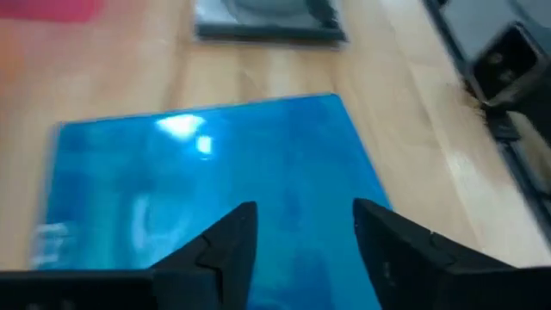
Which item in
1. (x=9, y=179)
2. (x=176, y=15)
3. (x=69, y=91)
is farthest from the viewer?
(x=176, y=15)

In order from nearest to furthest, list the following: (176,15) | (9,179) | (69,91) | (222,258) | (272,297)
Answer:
(222,258) < (272,297) < (9,179) < (69,91) < (176,15)

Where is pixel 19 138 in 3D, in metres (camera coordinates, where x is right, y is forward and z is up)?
(-0.150, 0.159, 0.011)

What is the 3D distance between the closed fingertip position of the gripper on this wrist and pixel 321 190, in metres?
0.048

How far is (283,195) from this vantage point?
151 mm

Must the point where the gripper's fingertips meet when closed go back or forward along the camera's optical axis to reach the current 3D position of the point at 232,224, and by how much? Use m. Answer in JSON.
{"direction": "back", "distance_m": 0.027}

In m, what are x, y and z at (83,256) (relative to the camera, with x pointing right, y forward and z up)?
(-0.088, 0.126, -0.045)

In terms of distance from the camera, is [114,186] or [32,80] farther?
[32,80]

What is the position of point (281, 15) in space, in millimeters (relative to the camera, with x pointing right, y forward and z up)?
(3, 233, 119)

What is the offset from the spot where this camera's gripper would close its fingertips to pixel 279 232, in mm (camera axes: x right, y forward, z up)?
(-9, 31, -19)

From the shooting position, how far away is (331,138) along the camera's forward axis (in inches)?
6.87

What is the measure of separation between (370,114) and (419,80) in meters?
0.063

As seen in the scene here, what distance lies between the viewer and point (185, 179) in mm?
149

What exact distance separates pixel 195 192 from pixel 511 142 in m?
0.221

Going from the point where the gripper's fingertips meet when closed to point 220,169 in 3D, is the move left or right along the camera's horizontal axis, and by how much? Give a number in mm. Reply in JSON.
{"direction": "left", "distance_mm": 42}

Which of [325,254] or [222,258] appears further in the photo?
[325,254]

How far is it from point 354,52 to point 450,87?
0.272ft

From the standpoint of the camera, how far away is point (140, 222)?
13.5 centimetres

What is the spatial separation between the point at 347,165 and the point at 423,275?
0.341 feet

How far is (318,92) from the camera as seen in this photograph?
0.674 feet

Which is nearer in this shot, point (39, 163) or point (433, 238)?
point (433, 238)

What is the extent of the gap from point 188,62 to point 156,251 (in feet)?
0.454

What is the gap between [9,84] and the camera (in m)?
0.178

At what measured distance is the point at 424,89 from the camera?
0.219 metres

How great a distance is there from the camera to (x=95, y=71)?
0.631 ft

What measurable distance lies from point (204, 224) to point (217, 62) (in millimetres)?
127

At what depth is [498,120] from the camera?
20.5 centimetres
